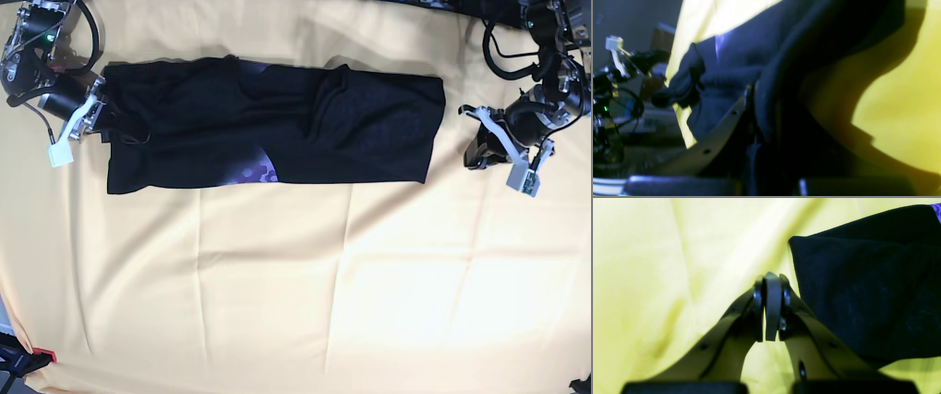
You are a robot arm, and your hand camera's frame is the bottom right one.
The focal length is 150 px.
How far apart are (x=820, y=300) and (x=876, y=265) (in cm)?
8.7

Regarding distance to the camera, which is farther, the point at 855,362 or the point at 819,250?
the point at 819,250

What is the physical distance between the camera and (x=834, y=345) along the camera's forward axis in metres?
0.062

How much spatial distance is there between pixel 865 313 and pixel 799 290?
8.4 centimetres

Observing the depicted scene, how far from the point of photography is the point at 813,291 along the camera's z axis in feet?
0.602

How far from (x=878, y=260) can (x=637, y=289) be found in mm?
276

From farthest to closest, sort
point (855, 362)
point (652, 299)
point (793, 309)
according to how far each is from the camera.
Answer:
1. point (652, 299)
2. point (793, 309)
3. point (855, 362)

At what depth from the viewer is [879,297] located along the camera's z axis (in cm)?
18.7

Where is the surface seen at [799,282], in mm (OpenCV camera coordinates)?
(39, -17, 184)

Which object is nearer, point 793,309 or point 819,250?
point 793,309

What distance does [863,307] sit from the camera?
0.184m

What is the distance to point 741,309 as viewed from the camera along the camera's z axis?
0.088 metres

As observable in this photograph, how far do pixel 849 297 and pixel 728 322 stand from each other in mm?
162

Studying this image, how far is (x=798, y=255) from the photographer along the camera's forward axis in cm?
18.5

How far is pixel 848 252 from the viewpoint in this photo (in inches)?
7.34

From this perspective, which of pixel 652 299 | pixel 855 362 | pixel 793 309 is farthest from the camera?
pixel 652 299

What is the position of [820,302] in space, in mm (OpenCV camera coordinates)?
(64, 8, 183)

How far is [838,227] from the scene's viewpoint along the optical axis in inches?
7.72

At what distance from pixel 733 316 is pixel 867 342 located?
17.6 cm

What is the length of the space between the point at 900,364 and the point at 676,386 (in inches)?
9.85

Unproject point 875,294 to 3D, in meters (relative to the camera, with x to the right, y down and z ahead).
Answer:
(0.132, -0.002, 0.187)

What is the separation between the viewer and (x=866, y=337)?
18.2 centimetres

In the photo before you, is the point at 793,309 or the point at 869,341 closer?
the point at 793,309
